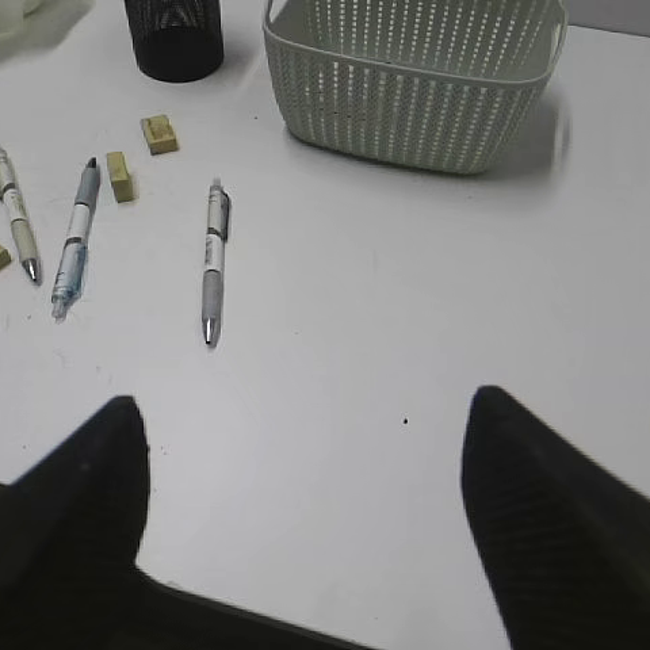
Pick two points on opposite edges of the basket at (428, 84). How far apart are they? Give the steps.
Physical size ~ 18.7 cm
Opposite edges: (274, 86), (543, 86)
Apparent size = 543 - 274 = 269 px
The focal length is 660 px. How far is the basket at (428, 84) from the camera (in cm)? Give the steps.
Distance = focal length * physical size / apparent size = 660 * 18.7 / 269 = 45.9 cm
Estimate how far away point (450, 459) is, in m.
0.358
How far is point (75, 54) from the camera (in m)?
0.595
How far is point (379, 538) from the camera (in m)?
0.331
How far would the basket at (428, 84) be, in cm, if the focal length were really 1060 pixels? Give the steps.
Distance = focal length * physical size / apparent size = 1060 * 18.7 / 269 = 73.7 cm
